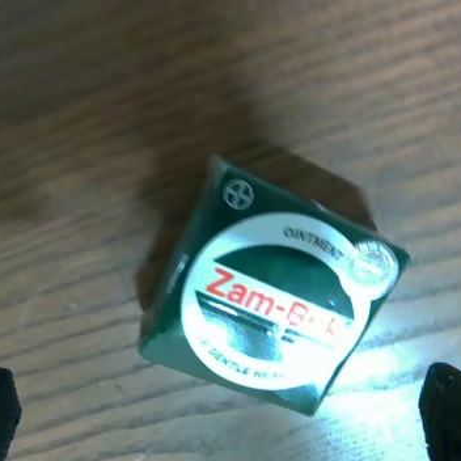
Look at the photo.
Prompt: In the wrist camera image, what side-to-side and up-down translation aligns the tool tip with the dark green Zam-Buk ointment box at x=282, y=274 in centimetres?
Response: Shift 2.2 cm right and 0.9 cm up.

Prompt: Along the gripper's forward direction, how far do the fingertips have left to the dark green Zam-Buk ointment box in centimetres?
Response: 3.4 cm in the pointing direction.

